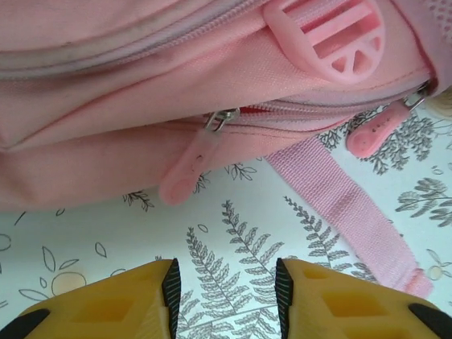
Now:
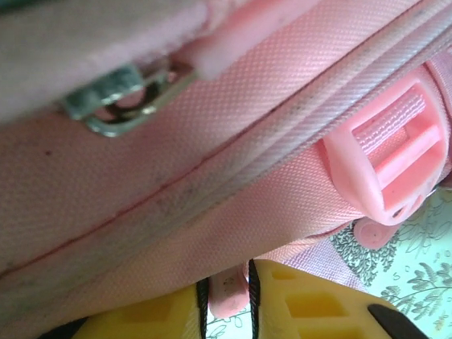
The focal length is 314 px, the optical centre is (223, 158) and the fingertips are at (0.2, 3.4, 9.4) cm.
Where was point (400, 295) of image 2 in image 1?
[447, 192]
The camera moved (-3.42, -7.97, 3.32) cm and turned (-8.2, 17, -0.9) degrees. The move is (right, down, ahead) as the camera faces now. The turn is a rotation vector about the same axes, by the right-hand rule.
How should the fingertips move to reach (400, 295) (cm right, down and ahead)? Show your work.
In image 1: (447, 192)
Lens distortion: small
With the camera's turn undone = (447, 192) rotated by (8.2, -17, 0.9) degrees = (327, 147)
Shift in y = 147 - 295 = -148 px
Pixels from centre = 147 - 158 = -11 px
Depth = (focal length * move down - pixels from centre * move ahead) / shift = (314 * (-7.97) - (-11) * 3.32) / (-148) = (-2502.58 - (-36.52)) / (-148) = -2466.06 / (-148) = 16.7 cm
Right of the camera ~ 9.6 cm
Down from the camera ~ 7.3 cm
Offset = (right, down, depth) - fingertips = (9.6, 7.3, 16.7) - (0.2, 3.4, 9.4) = (9.4, 3.9, 7.3) cm
Between the fingers? no
